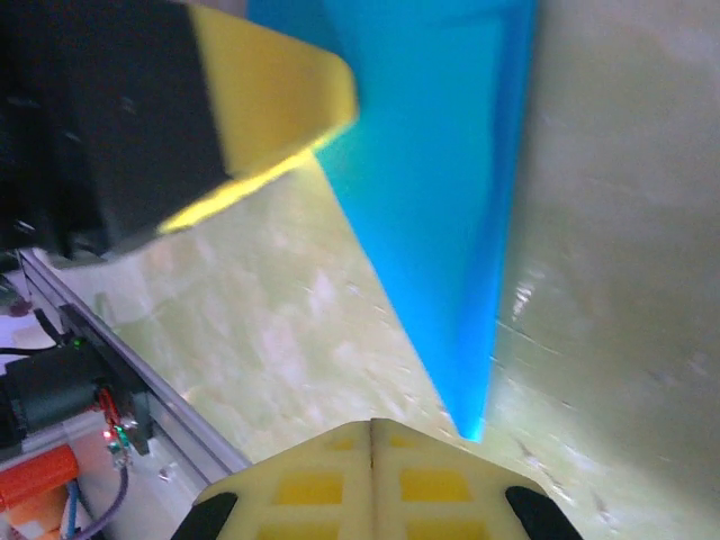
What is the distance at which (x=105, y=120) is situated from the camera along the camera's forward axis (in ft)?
0.310

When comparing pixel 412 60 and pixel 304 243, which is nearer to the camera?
pixel 412 60

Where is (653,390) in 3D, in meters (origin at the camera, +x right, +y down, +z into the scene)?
(0.057, 0.024, 0.085)

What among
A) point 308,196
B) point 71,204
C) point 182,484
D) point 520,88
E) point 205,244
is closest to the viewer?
point 520,88

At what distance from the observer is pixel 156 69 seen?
9.1 cm

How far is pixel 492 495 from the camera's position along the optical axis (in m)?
0.062

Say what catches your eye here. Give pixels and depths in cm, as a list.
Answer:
- paper [439, 169]: 10.6 cm

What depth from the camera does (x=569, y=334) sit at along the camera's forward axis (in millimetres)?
94

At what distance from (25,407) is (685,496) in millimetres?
409

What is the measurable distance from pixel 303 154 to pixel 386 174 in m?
0.024

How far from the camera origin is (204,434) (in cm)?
26.7

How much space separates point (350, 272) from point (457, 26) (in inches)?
2.88

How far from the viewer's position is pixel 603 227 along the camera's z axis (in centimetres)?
8.4

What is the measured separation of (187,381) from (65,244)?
0.173 metres

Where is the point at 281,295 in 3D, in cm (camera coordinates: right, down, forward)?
(-3.1, 0.9, 16.7)

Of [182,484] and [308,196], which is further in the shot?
[182,484]

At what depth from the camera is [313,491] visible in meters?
0.073

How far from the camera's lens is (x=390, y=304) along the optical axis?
0.422ft
